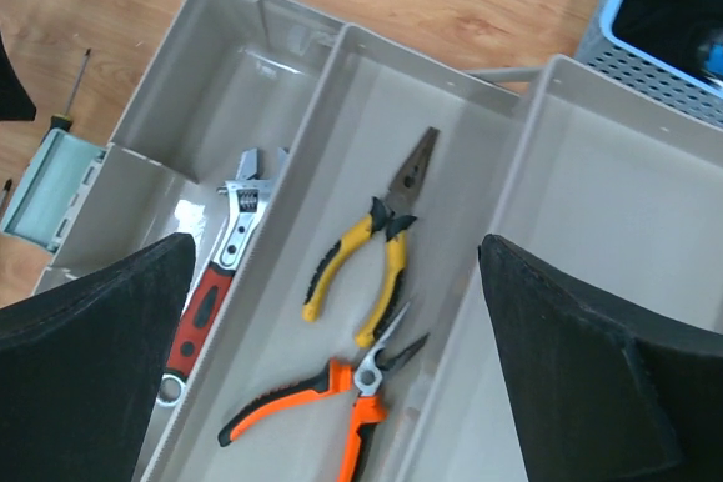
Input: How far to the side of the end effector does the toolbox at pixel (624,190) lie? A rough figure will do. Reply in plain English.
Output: 17 cm to the right or so.
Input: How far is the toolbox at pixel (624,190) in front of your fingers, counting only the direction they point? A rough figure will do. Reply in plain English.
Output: About 11 cm, forward only.
